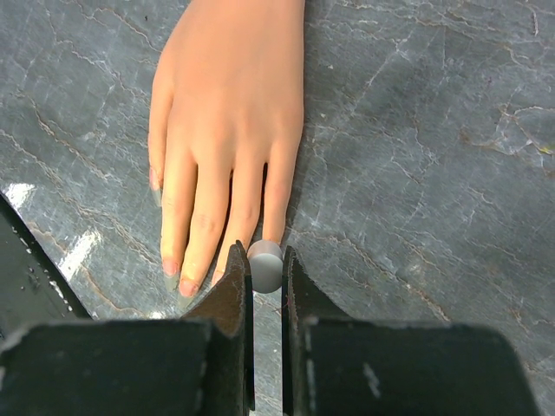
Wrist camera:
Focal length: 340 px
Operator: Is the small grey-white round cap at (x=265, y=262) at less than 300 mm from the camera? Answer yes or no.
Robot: yes
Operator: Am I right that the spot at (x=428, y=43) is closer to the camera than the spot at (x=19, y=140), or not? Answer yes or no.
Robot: yes
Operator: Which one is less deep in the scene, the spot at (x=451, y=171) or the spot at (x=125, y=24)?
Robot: the spot at (x=451, y=171)
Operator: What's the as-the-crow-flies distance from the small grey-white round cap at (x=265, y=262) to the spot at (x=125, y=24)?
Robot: 193 mm
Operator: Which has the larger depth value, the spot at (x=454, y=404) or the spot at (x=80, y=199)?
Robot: the spot at (x=80, y=199)
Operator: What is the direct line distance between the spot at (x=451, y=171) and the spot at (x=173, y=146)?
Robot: 137 mm
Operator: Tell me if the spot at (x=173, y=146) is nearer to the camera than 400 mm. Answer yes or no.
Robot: yes
